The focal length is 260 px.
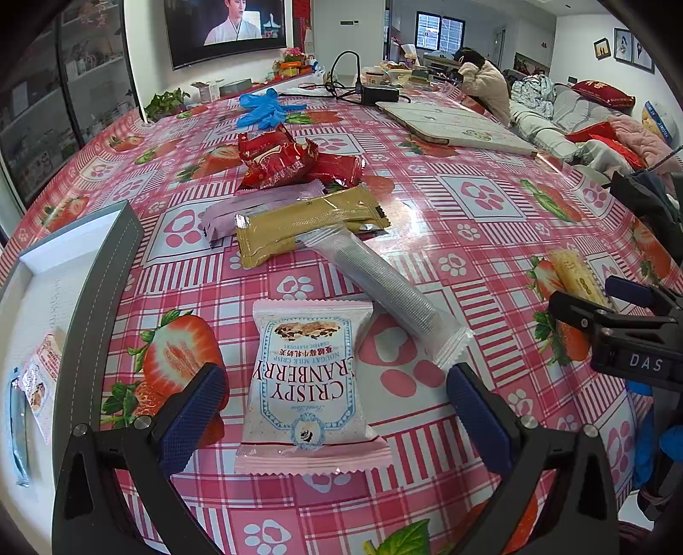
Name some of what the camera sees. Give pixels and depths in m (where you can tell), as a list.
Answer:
- pink Crispy Cranberry packet (309, 386): 0.089 m
- gold bar (307, 229): 0.148 m
- grey-rimmed white tray (107, 282)
- purple packet (256, 209): 0.160 m
- clear wafer tube (383, 282)

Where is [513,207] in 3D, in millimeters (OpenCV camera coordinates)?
(167, -79, 195)

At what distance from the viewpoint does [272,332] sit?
103 millimetres

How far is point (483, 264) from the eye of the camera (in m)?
0.151

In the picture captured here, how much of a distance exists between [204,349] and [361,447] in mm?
86

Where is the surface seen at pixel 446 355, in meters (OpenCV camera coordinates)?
(0.051, 0.029, 0.110)

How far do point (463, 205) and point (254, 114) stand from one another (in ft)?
1.051

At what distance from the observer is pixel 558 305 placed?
0.119 metres

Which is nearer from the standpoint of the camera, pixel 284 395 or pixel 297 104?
pixel 284 395

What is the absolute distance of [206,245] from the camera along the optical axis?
0.160 meters

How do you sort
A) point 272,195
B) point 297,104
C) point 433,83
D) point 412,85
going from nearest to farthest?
1. point 272,195
2. point 297,104
3. point 412,85
4. point 433,83

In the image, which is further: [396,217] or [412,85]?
[412,85]

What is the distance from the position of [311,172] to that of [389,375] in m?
0.151

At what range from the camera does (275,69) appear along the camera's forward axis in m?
2.193

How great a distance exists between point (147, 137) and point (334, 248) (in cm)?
54.7

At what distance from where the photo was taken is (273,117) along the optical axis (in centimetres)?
29.7

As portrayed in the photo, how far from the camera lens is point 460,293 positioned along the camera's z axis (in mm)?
137

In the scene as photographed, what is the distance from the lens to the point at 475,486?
7.7cm
